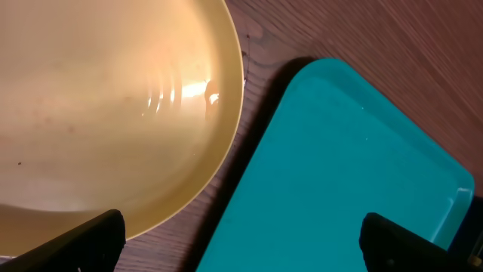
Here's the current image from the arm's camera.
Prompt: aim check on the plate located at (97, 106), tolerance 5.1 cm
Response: nope

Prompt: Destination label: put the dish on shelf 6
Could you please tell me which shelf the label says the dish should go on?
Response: Shelf 6

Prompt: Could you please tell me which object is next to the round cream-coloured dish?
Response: A teal tray with rounded corners is next to the round cream-coloured dish.

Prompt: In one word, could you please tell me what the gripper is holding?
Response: Nothing

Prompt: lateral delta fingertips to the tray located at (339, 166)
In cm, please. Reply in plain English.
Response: Roughly 10.3 cm to the right.

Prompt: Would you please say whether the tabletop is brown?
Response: Yes, it is.

